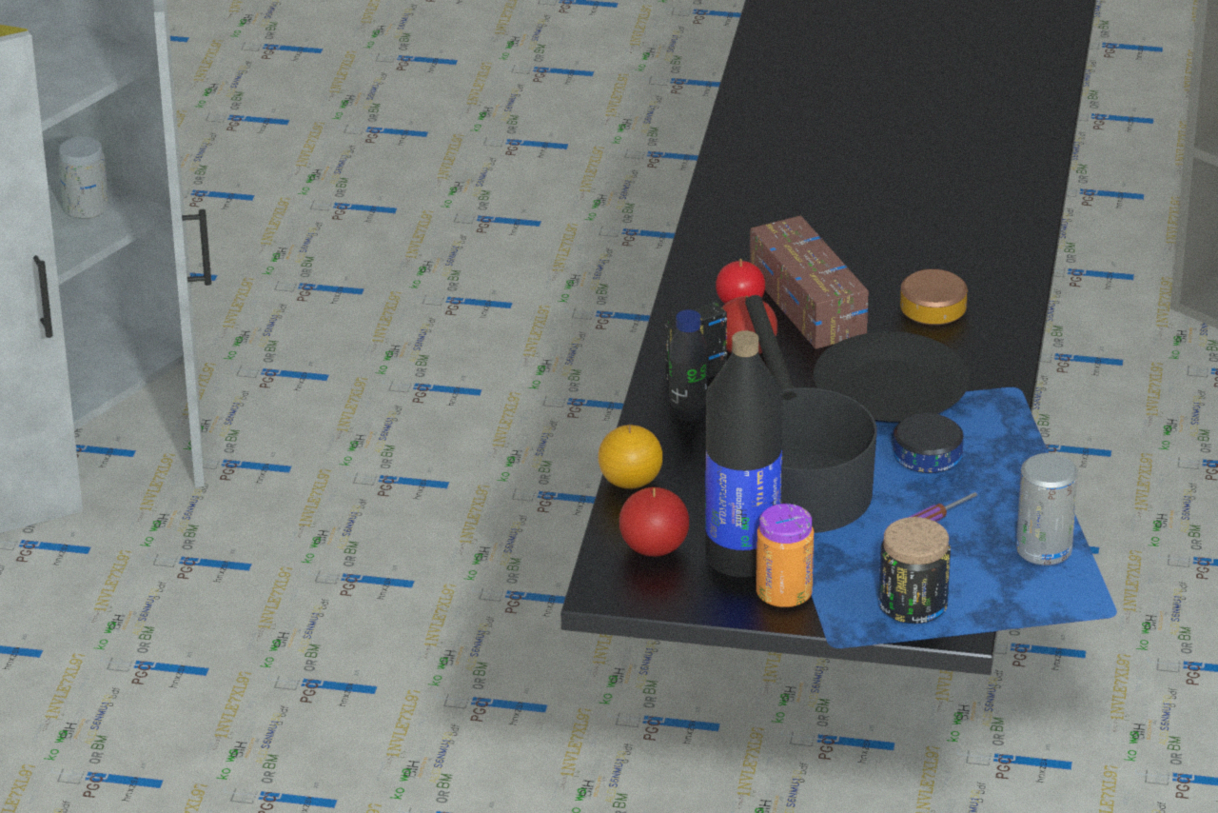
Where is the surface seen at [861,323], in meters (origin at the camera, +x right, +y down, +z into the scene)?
(0.322, -0.106, 5.052)

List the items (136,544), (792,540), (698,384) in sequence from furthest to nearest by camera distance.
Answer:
1. (136,544)
2. (698,384)
3. (792,540)

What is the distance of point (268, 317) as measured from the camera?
637.8 centimetres

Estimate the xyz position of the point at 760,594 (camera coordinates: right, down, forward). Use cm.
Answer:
(17.7, 21.9, 461.6)

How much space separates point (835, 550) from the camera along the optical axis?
470.1cm

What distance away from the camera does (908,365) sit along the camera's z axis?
5.005 meters

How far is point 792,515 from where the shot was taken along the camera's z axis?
15.014 ft

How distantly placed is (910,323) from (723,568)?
0.577m

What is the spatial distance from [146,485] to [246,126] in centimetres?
104.3

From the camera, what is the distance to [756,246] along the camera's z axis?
514.4 centimetres

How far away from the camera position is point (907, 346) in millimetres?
5024

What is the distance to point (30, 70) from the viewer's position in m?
5.506

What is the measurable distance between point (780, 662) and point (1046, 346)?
906 millimetres

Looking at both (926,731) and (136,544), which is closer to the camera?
(926,731)

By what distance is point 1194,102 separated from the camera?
614.2 centimetres

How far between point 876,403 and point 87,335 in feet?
5.927

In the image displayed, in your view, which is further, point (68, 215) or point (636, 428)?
point (68, 215)

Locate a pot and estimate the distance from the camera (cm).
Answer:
[819,442], 484.7 cm

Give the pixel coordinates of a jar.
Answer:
(785, 555)
